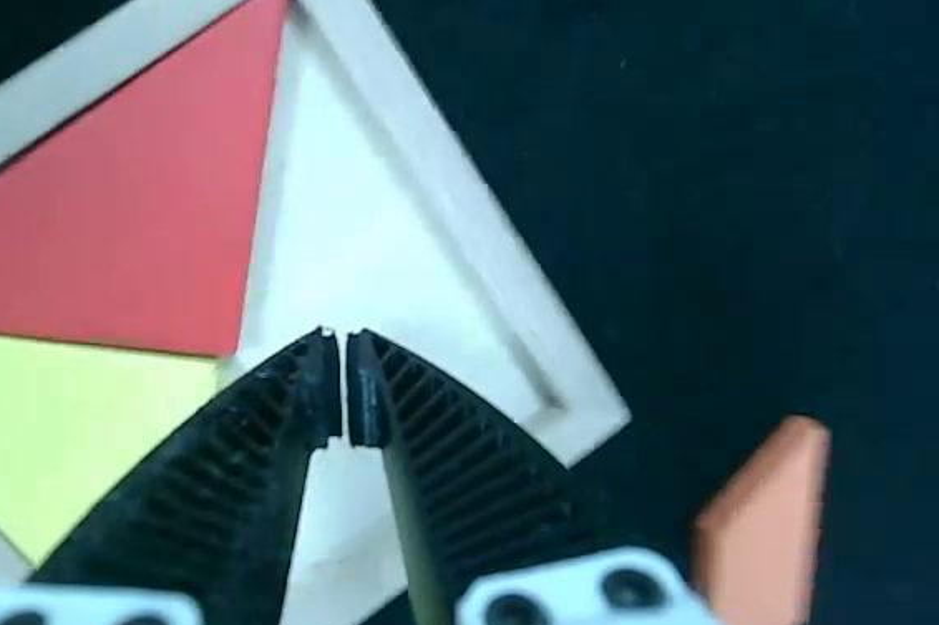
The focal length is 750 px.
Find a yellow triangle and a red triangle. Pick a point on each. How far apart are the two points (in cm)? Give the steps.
Yellow triangle: pixel (34, 425), depth ≈ 14.0 cm
Red triangle: pixel (111, 237), depth ≈ 13.6 cm
Offset in the image plane ≈ 3.8 cm
Depth offset = 14.0 − 13.6 = 0.4 cm
Total distance = √(offset in the image plane² + depth offset²) = √(3.8² + 0.4²) = 3.8 cm
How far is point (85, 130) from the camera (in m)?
0.13
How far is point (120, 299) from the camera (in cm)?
13.8
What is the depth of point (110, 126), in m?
0.13
